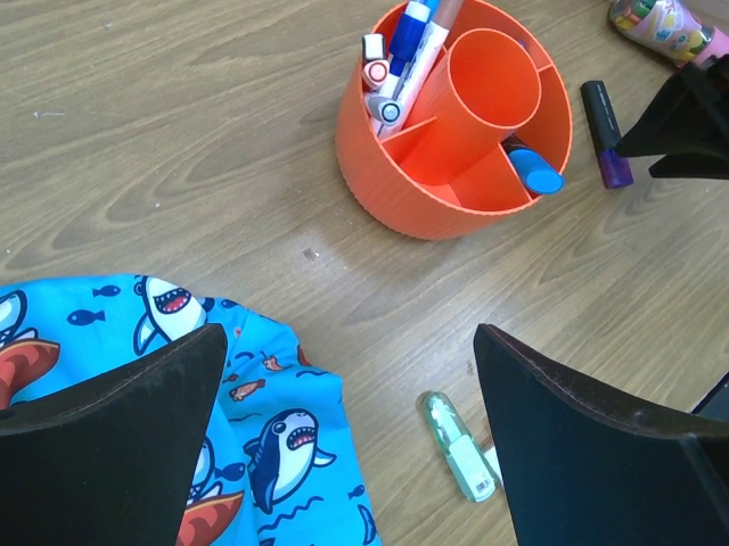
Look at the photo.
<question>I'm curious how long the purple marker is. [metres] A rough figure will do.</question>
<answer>0.11m</answer>
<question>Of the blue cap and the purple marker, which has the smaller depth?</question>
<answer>the blue cap</answer>
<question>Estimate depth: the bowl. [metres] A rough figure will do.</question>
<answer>0.28m</answer>
